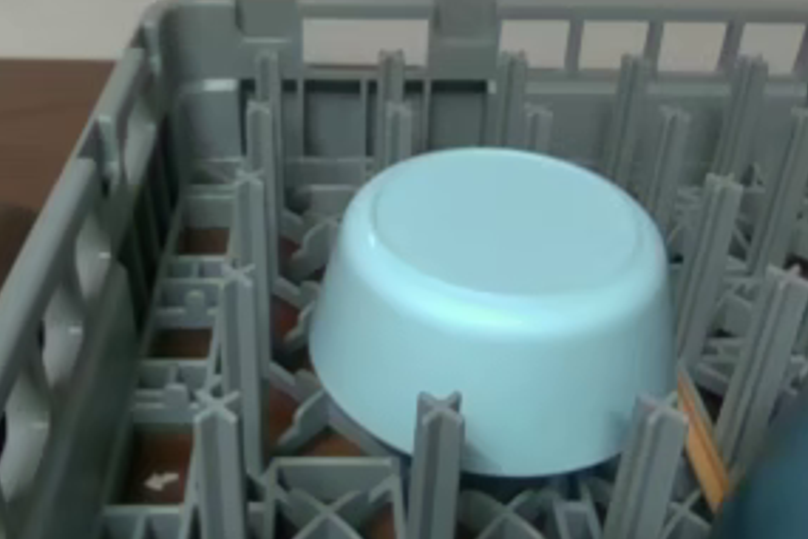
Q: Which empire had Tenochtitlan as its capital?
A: The Aztec Empire
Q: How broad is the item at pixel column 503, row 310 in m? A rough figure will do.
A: 0.10 m.
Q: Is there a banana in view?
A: No, there isn't one.
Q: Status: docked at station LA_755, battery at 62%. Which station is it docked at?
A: Station LA_755
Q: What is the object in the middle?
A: It is a light blue bowl turned upside down.
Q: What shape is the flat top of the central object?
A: Round
